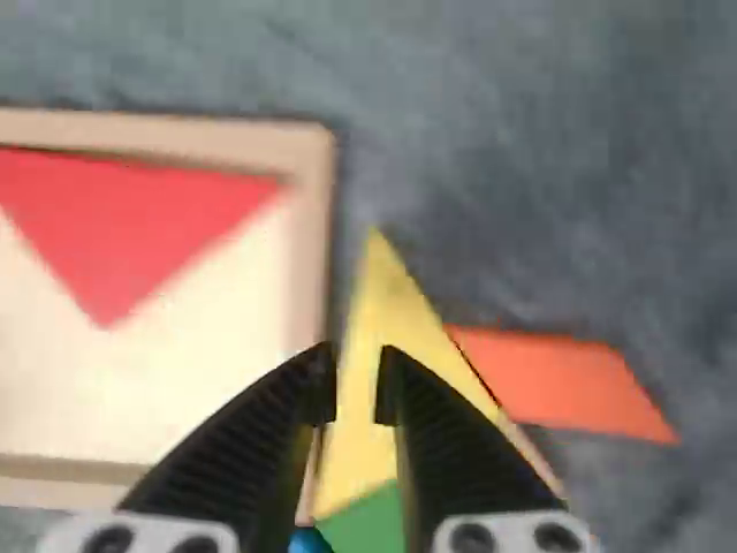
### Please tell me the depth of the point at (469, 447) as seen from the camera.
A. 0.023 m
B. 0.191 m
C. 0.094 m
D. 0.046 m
C

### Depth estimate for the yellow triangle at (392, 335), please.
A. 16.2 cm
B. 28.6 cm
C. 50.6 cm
A

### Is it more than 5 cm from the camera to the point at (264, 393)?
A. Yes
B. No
A

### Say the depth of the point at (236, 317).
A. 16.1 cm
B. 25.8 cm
A

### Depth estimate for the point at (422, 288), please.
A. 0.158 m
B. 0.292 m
A

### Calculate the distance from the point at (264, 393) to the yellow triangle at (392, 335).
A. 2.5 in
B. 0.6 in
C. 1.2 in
A

